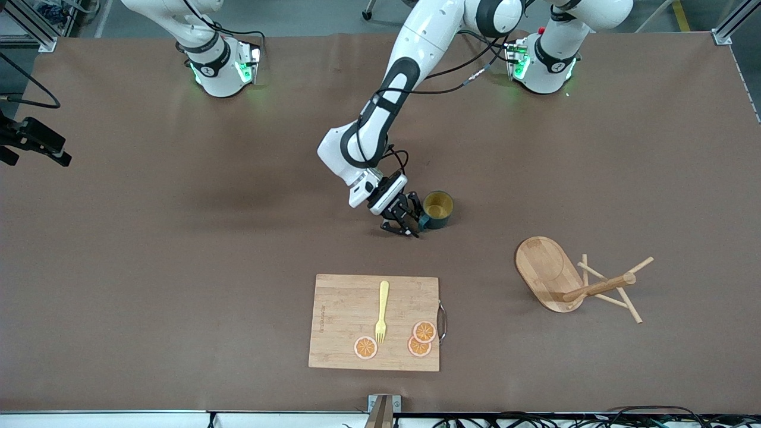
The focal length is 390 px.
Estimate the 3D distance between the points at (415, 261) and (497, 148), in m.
0.440
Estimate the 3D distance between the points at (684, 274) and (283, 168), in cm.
116.4
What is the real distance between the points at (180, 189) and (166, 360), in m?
0.483
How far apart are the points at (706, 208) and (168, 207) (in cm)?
156.2
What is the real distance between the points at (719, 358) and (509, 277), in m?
0.537
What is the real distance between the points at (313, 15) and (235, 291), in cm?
207.0
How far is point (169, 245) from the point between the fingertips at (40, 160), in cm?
48.9
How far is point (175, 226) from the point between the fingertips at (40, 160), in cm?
49.1
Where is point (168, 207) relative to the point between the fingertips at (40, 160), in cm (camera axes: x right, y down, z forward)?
-5.0, 7.0, 49.3
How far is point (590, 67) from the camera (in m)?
1.316
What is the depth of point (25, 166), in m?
1.208
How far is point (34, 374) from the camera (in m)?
0.995
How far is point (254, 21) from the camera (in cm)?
245.8
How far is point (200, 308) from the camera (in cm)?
105.1
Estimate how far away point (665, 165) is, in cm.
118.3
